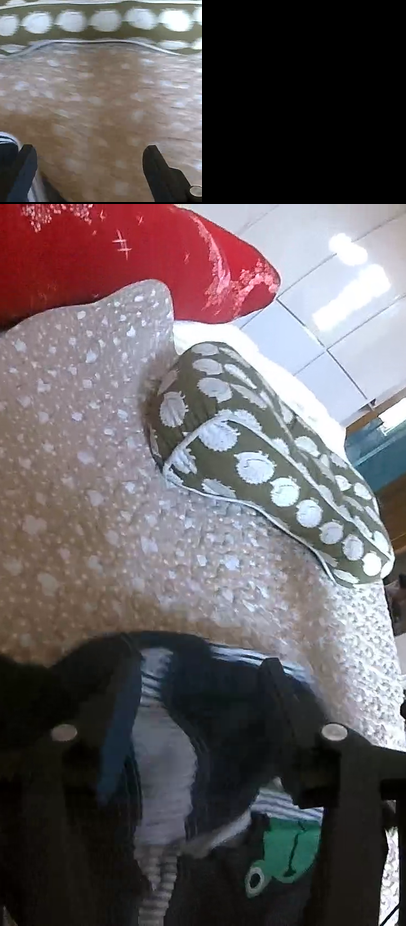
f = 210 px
Tell me: point (178,44) or point (100,154), which is nearer the camera? Answer in a sentence.
From the camera's viewpoint, the closer of point (178,44) and point (100,154) is point (100,154).

Find the depth of point (101,7). [mm] Tell me briefly.
Point (101,7) lies at roughly 282mm from the camera.

camera to point (187,86) distance pls
[mm] Answer in a sentence.
Relative to the camera, point (187,86) sits at a depth of 285mm.

Find out if point (184,123) is farther than 100mm from the camera
yes

Depth estimate for point (20,103), please. [mm] Answer in a sentence.
From the look of it, point (20,103) is 278mm from the camera.

what is distance of point (102,108) to the camera
[mm] Answer in a sentence.
From where the picture was taken, point (102,108) is about 271mm away.

distance from point (101,7) to point (100,154), in mm? Answer in a sentence.
The direct distance between point (101,7) and point (100,154) works out to 197mm.

